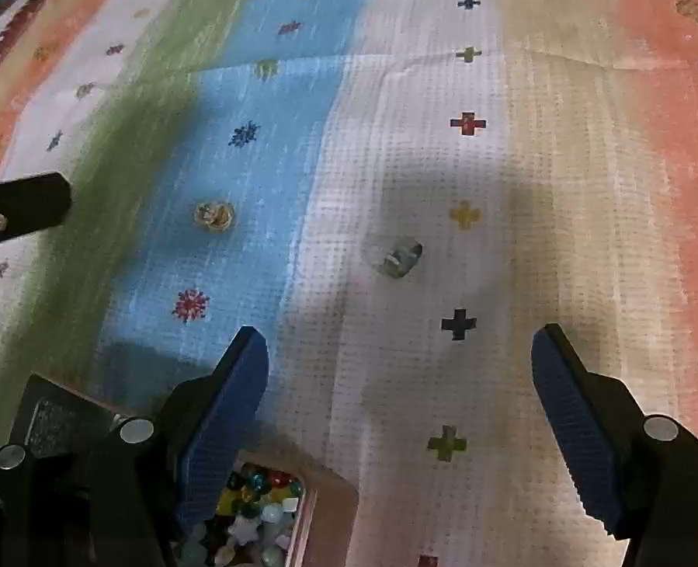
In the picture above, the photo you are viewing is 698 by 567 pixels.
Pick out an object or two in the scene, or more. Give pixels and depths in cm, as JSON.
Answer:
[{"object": "box", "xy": [324, 512], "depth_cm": 14.4}]

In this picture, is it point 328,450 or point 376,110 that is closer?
point 328,450

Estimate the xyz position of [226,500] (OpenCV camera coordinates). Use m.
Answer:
(-0.057, 0.099, 0.197)

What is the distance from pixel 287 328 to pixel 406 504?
9.9cm

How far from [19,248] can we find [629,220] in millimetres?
392

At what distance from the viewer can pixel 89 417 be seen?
6.34 inches

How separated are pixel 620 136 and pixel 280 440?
237 mm

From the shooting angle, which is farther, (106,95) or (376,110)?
(106,95)

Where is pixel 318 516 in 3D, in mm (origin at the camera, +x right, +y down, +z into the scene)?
(-11, 74, 140)

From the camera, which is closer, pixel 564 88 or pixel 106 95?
pixel 564 88

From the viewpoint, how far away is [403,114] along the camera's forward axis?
26.2 centimetres

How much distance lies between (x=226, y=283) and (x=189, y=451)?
176mm

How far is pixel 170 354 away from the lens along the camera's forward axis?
0.237 m

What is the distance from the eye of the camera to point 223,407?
3.66 inches

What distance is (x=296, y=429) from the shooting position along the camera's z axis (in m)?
0.209

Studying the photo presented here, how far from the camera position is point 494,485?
17.4cm

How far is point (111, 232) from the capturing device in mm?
278

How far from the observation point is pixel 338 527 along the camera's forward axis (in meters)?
0.161
